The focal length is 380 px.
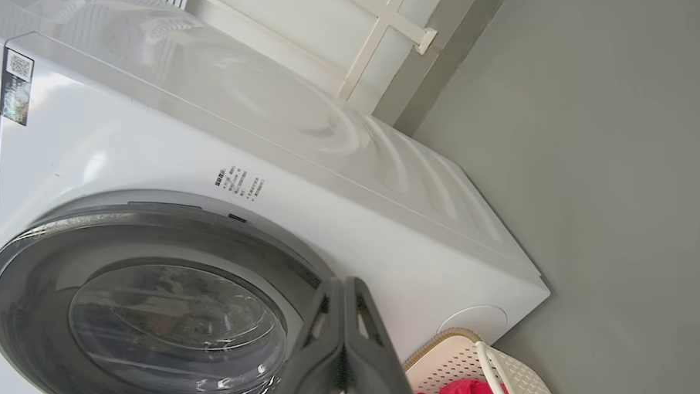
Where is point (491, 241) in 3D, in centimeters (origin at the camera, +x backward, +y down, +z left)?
(-52.6, 6.2, -19.0)

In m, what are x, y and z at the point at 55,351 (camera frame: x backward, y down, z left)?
(-0.455, 0.202, 0.386)

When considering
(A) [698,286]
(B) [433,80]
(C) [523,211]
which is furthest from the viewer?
(B) [433,80]

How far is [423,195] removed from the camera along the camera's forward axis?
0.53 m

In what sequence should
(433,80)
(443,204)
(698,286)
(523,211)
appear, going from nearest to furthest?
1. (698,286)
2. (443,204)
3. (523,211)
4. (433,80)

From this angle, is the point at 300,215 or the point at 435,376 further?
the point at 435,376

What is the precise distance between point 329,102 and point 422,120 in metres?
0.55

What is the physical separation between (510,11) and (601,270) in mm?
716

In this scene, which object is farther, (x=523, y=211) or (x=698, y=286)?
(x=523, y=211)

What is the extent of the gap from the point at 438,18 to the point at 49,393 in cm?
124.0

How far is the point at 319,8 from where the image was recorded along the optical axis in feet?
3.66

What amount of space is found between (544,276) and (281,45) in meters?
0.94

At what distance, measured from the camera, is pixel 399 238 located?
44.2cm

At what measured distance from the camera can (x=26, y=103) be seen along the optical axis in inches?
12.64

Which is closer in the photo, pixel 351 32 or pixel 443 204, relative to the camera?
pixel 443 204

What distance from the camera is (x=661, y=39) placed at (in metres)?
0.56

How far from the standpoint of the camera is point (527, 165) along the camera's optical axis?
70.5cm

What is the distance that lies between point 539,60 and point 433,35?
385 mm

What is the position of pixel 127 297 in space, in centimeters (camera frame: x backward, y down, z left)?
(-45.4, 12.6, 28.2)

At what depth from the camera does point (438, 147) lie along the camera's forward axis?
1.02 meters

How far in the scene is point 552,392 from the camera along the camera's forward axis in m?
0.49

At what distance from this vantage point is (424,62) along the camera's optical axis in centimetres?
111.6

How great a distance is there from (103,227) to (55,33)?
191 millimetres
